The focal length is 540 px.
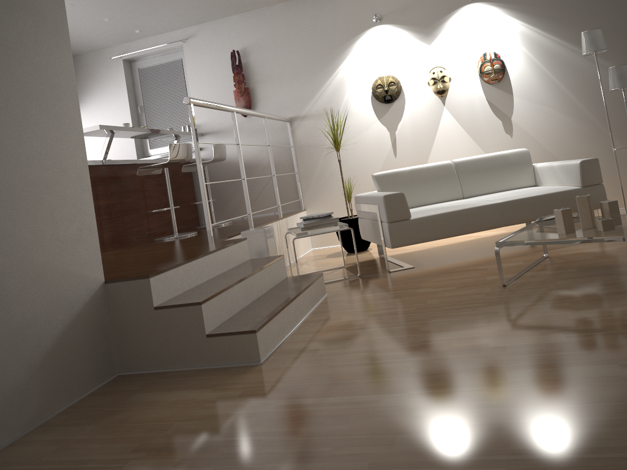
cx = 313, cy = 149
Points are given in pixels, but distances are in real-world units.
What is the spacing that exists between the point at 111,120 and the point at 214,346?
4.86 m

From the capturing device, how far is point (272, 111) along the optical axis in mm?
6107

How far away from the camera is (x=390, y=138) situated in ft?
18.8

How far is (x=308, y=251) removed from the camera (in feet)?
19.0

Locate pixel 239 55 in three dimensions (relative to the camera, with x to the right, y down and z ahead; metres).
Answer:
(-0.85, -1.08, 6.15)

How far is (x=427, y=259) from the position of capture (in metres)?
4.25

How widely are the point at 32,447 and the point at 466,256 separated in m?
3.08

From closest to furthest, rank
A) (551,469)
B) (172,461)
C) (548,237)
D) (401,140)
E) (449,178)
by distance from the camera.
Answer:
(551,469) < (172,461) < (548,237) < (449,178) < (401,140)

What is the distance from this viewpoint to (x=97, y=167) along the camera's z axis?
4.68 meters

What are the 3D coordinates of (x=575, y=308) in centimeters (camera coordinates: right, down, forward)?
(119, 73, 244)

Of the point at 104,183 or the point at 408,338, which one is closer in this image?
the point at 408,338

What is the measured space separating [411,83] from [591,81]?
1728 mm

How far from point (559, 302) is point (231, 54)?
15.0 ft

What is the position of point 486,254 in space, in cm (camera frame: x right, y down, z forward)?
(130, 79, 403)

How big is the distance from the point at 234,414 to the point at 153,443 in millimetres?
280

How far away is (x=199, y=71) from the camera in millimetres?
6354

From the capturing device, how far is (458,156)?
219 inches

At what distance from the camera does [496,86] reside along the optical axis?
17.9ft

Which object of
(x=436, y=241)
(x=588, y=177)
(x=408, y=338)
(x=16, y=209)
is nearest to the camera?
(x=16, y=209)

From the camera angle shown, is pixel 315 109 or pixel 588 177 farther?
pixel 315 109

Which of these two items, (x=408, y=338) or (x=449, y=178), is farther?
(x=449, y=178)

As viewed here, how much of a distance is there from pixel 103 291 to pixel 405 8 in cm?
430

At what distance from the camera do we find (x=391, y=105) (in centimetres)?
574
